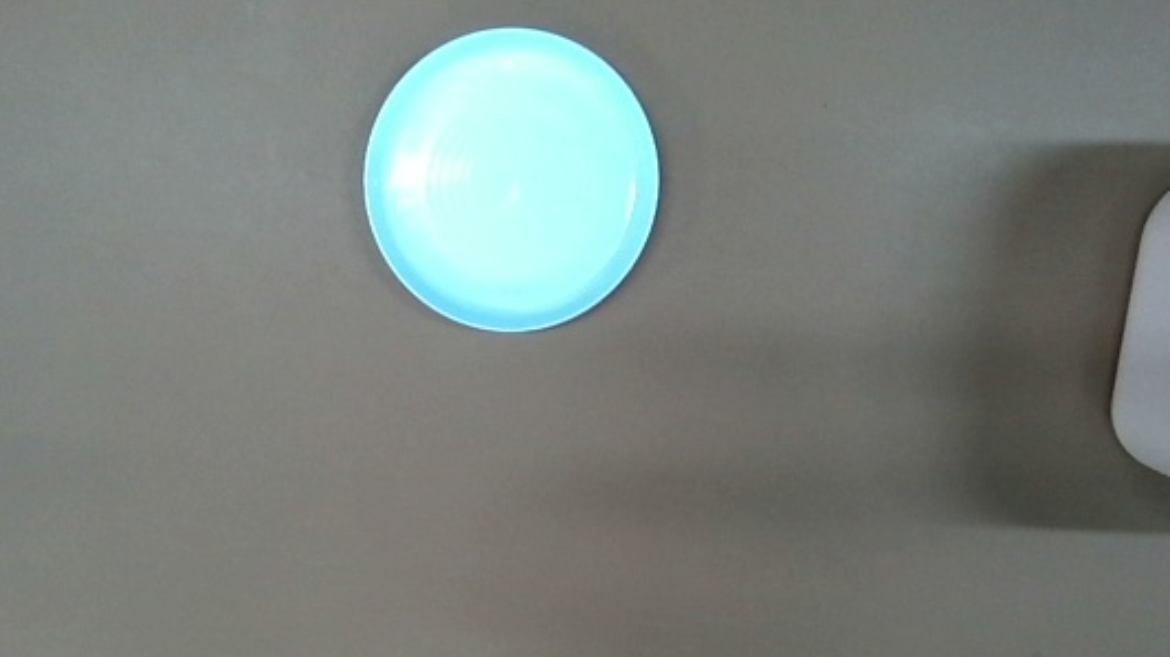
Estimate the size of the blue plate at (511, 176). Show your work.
Real span ≈ 18.6 cm
Edges: (405, 286), (616, 74)
Span in pixels = √((616 - 405)² + (286 - 74)²) = 299 px
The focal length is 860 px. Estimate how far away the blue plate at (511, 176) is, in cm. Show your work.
Depth = focal length × real span / span in pixels = 860 × 18.6 / 299 = 53.5 cm
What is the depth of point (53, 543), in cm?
61.3
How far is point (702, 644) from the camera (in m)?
0.615
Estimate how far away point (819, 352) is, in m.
0.570
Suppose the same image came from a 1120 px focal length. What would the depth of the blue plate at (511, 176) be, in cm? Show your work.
Depth = focal length × real span / span in pixels = 1120 × 18.6 / 299 = 69.7 cm
